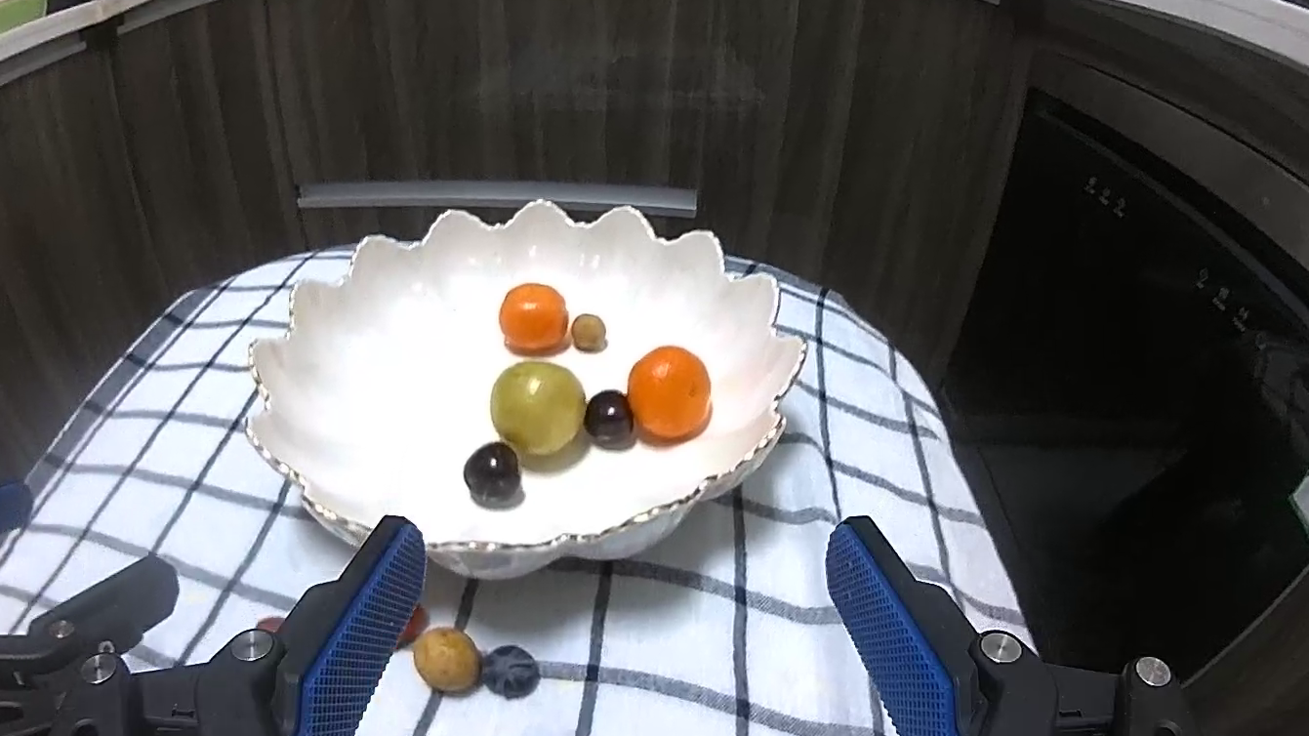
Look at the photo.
**Does the large orange @ (668,383) measure narrower than 20 mm?**
nope

**Which way does the blue berry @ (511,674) need to move relative to the camera to reach the large orange @ (668,383), farther or closer?**
farther

**how far and which way, in camera directions (left/right, up/down, forward/back), is the dark grape @ (495,467) from the large orange @ (668,383)? Measure in mm.**
left by 81 mm, down by 38 mm, back by 25 mm

**Given the dark grape, is the blue berry down or up from it in the picture?**
down

